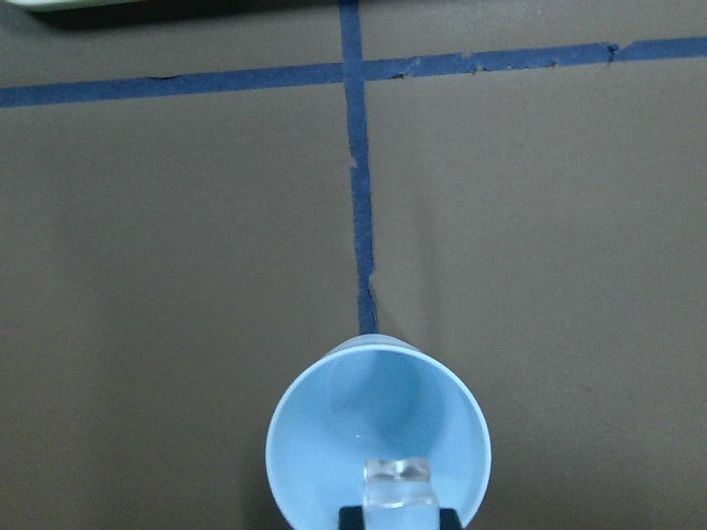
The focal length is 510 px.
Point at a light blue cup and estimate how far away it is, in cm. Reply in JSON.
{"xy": [379, 400], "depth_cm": 24.6}
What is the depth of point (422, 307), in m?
0.254
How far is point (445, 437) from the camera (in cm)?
21.0
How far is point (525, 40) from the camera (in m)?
0.248
